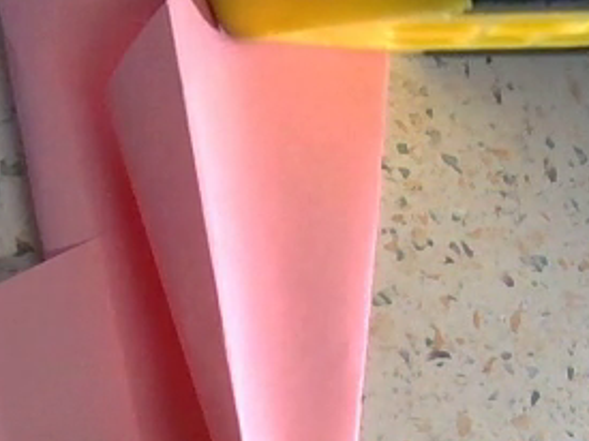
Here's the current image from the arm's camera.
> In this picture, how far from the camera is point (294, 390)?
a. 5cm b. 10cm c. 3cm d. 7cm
b. 10cm
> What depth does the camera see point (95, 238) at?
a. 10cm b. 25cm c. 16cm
a. 10cm
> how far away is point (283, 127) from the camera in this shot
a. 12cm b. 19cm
a. 12cm
